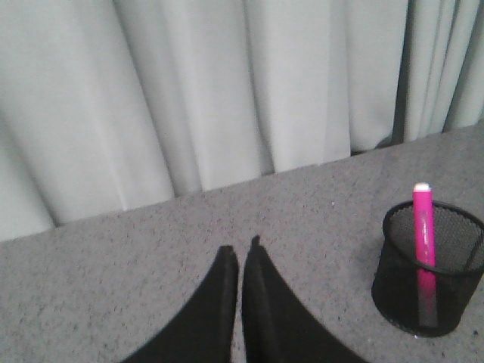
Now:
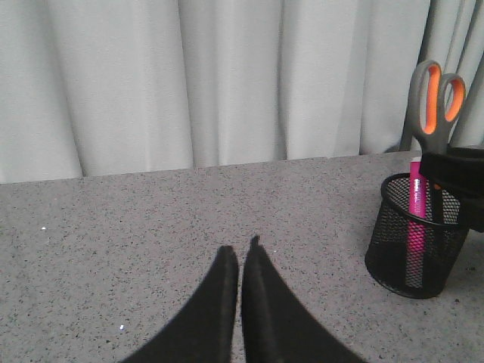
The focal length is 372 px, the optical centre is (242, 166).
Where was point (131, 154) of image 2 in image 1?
[104, 195]
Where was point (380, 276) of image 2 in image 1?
[390, 315]
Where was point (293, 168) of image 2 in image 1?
[283, 183]
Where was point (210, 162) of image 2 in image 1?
[192, 188]
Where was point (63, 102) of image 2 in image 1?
[17, 153]
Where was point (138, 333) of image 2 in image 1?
out of view
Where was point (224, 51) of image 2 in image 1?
[190, 74]
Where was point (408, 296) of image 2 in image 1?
[424, 336]
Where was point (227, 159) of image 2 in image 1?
[210, 182]
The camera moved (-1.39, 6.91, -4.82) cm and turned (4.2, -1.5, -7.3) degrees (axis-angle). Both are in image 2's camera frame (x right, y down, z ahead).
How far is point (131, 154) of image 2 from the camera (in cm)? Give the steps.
Same point in image 1: (104, 195)
Lens distortion: small
With the camera's turn undone = (104, 195) rotated by (-4.2, 1.5, 7.3) degrees = (110, 205)
Parallax in y = 205 - 154 = 51 px
Pixels from centre = 205 - 166 = 39 px
Depth = (focal length * move down - pixels from centre * move ahead) / parallax = (372 * 6.91 - 39 * (-4.82)) / 51 = (2570.52 - (-187.98)) / 51 = 2758.5 / 51 = 54.1 cm
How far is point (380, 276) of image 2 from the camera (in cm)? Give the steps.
Same point in image 1: (390, 315)
Lens distortion: small
With the camera's turn undone = (390, 315) rotated by (-4.2, 1.5, 7.3) degrees = (384, 369)
Parallax in y = 369 - 276 = 93 px
Pixels from centre = 369 - 166 = 203 px
Depth = (focal length * move down - pixels from centre * move ahead) / parallax = (372 * 6.91 - 203 * (-4.82)) / 93 = (2570.52 - (-978.46)) / 93 = 3548.98 / 93 = 38.2 cm
